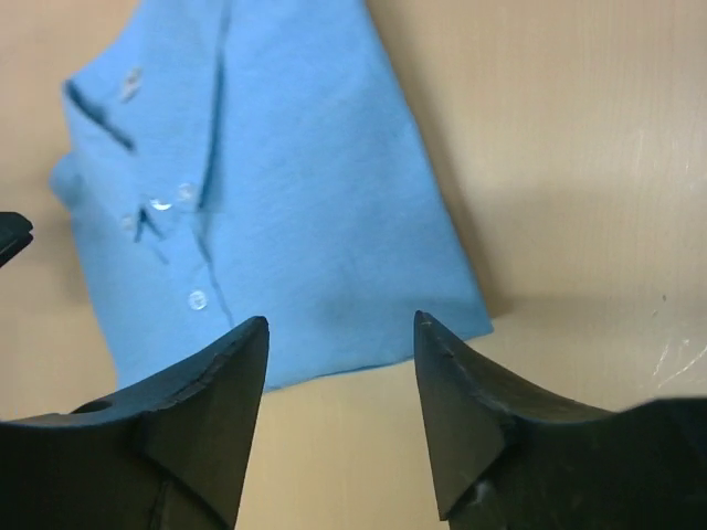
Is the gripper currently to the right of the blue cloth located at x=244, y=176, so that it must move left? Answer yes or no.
Yes.
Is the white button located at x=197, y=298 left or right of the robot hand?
Left, no doubt.
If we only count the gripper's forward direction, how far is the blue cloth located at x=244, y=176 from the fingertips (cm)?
That'd be 9.5 cm.
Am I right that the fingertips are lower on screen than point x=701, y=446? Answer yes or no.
No.
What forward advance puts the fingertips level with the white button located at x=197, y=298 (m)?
Estimated 0.067 m.
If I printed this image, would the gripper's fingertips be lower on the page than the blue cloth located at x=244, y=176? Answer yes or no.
Yes.
